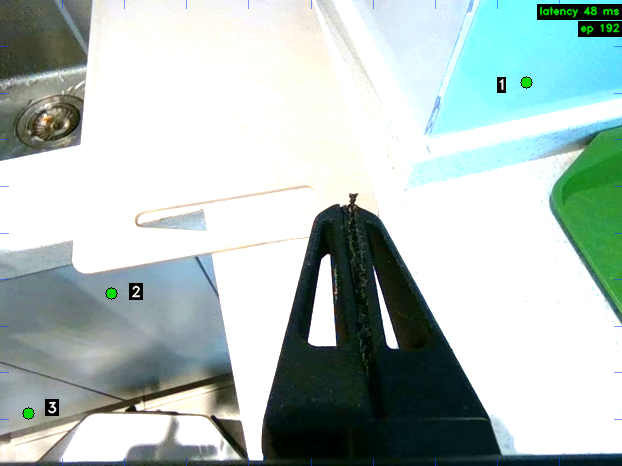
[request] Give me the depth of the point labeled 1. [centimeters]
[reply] 30.3
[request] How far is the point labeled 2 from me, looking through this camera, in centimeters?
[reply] 43.8
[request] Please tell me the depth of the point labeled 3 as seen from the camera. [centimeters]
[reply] 82.0
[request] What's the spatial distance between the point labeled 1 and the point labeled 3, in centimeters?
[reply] 100.2
